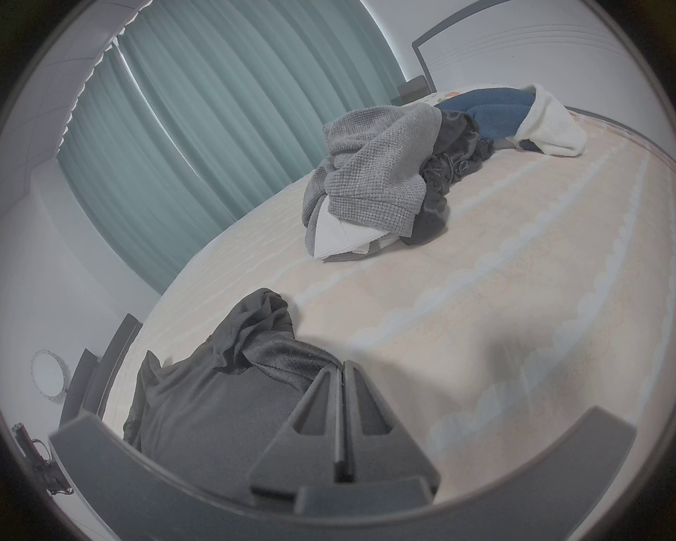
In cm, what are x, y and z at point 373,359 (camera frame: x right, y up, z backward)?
(2.4, -5.8, -11.2)

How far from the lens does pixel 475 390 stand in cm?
7.0

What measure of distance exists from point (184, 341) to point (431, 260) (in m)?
0.41

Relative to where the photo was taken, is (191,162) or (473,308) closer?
(473,308)

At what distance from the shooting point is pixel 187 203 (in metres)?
1.23

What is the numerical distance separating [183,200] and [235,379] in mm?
1756

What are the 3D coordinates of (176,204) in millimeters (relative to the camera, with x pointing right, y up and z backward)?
(-1390, 578, -1207)

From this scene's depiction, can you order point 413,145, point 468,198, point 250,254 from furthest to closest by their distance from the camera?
point 250,254 → point 468,198 → point 413,145

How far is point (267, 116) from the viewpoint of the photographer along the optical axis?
0.97 metres

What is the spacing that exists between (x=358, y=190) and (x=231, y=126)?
1.47m

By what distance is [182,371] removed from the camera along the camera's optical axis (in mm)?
175

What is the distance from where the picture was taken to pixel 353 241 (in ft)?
0.55

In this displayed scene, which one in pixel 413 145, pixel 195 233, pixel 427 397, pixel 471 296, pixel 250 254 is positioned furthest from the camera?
pixel 195 233

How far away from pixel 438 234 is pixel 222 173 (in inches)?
61.62

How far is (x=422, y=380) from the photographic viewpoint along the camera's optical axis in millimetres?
88

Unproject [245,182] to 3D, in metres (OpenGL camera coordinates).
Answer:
(-0.710, 0.677, -1.234)

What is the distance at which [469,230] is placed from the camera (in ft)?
0.47

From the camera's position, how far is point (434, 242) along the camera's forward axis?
6.11 inches

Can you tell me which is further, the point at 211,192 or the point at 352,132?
the point at 211,192

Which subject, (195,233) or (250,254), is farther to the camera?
(195,233)

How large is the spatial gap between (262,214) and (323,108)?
93.6 centimetres

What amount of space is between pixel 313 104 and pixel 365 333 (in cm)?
144.6

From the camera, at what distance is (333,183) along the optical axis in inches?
6.02
